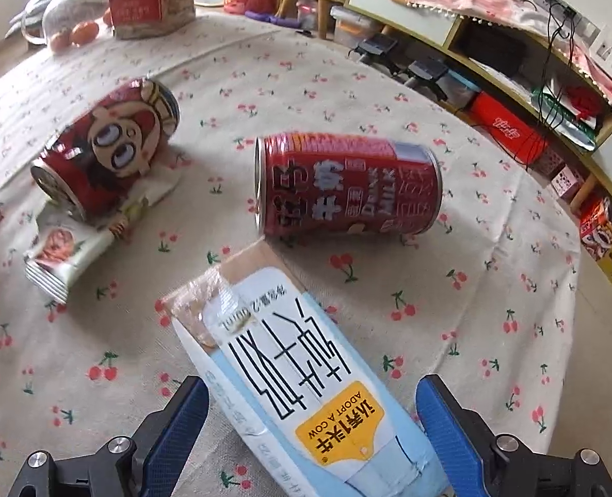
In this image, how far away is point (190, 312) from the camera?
0.10 m

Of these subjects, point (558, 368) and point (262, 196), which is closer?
point (262, 196)

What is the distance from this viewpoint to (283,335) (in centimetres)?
10.1

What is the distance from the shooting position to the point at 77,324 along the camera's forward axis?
124 mm

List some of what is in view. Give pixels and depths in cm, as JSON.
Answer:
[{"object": "snack wrapper", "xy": [68, 249], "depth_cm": 13.1}]

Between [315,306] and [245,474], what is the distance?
0.251ft

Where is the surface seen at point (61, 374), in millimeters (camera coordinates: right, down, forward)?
(-118, 54, 110)

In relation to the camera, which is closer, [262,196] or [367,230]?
[262,196]

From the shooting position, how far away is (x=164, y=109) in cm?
16.2

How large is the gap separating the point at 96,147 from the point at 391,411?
17.6 cm

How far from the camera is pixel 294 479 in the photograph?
0.08m

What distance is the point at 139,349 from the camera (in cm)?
12.5

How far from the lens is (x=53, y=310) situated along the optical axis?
12.5 cm

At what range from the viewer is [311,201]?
0.441 feet

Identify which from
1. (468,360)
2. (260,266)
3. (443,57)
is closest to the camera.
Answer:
(260,266)

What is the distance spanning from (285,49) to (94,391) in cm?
32.9

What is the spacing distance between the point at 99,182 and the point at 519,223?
27.8 centimetres

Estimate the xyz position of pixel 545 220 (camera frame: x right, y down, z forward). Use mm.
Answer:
(209, -34, 222)
